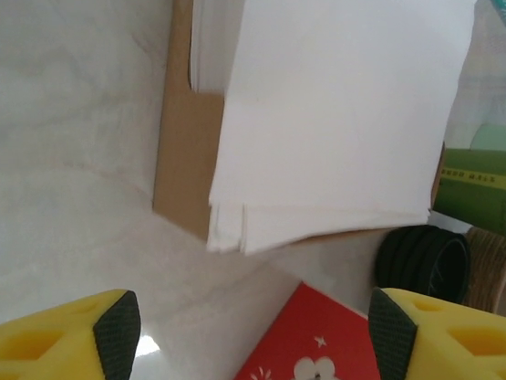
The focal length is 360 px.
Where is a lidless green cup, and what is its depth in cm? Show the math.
Pixel: (478, 184)
Endpoints: (470, 223), (488, 151)
Apparent size = sqrt((488 - 470)**2 + (223 - 151)**2) = 74 px
Real size ~ 6.9 cm
Distance = focal length * real size / apparent size = 360 * 6.9 / 74 = 33.6 cm
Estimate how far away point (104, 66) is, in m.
0.159
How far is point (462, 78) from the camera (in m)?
0.413
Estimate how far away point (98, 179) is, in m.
0.166
